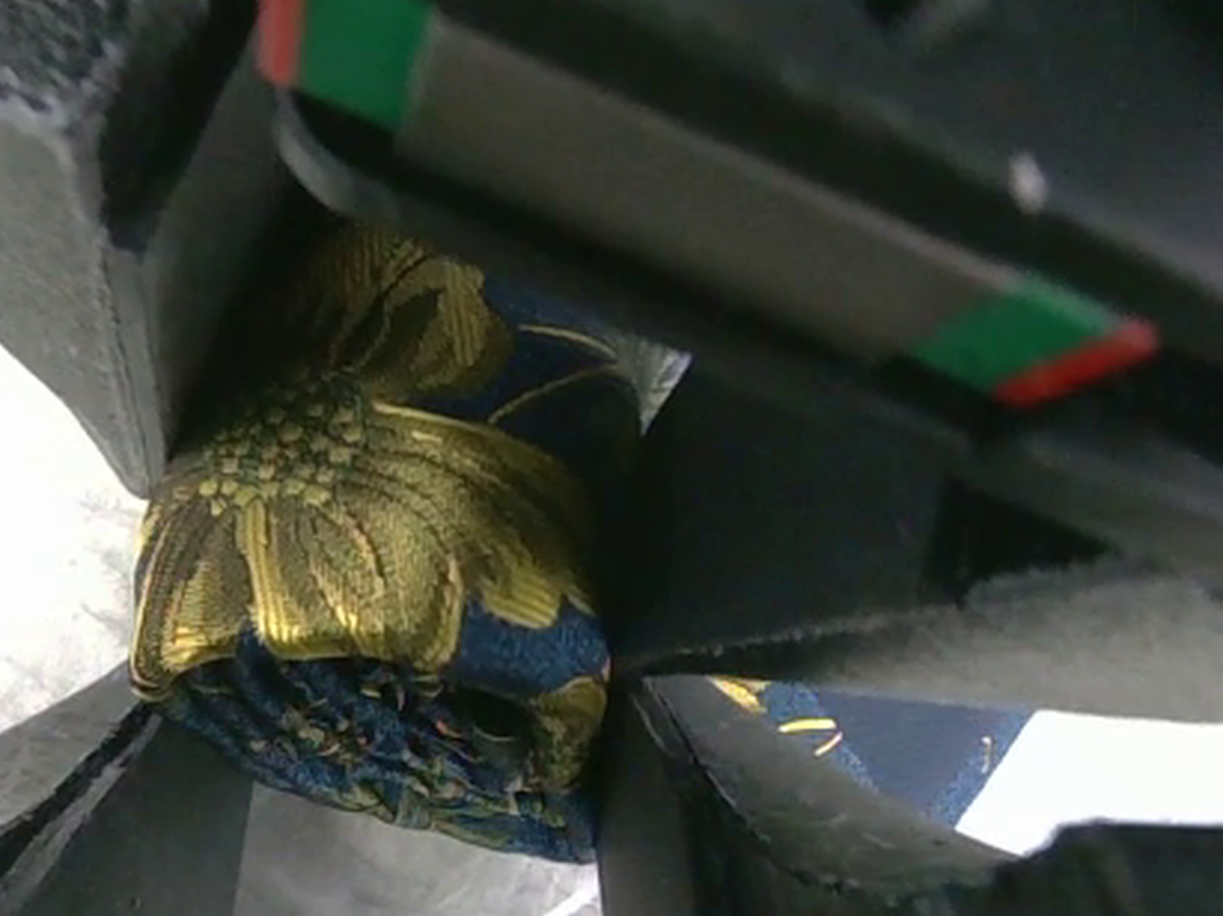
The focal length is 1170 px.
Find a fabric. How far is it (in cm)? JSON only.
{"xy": [367, 584], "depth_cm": 8.5}
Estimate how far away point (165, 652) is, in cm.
8.7
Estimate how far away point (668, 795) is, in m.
0.085
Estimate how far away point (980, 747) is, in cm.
18.6
